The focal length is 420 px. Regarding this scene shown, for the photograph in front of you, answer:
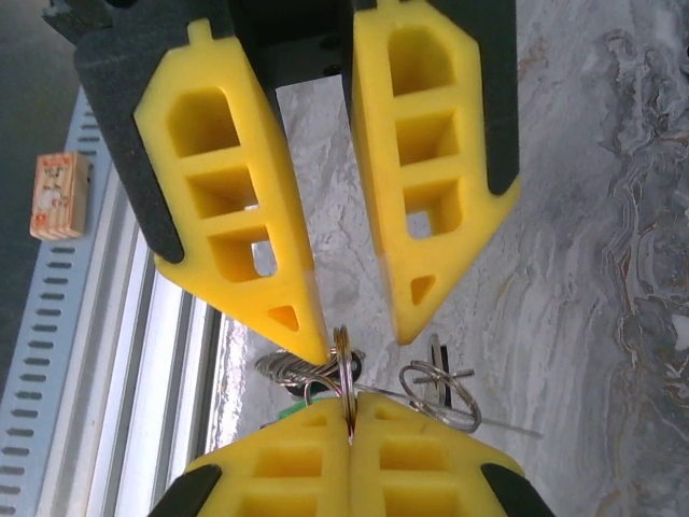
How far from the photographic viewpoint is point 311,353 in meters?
0.083

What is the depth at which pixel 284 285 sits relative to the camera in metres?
0.078

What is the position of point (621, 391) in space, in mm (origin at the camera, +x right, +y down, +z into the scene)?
(166, 80, 250)

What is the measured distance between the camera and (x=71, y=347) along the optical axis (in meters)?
0.276

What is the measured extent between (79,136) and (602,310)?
0.390 metres

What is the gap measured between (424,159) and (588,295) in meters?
0.230

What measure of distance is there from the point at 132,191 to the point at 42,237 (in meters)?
0.275

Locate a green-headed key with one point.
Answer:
[282,414]

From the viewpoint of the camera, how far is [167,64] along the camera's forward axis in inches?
2.61

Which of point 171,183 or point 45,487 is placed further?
point 45,487

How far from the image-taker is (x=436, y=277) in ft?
0.260

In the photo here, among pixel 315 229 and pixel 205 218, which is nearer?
pixel 205 218

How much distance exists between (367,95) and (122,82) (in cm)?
3.9

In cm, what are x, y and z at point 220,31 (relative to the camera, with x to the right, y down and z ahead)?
(-2.0, -3.6, 6.6)

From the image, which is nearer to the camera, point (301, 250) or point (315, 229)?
point (301, 250)

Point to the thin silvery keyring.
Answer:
(346, 372)

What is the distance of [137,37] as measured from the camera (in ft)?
0.215

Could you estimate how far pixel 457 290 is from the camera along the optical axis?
10.69 inches

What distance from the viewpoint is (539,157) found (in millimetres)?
292
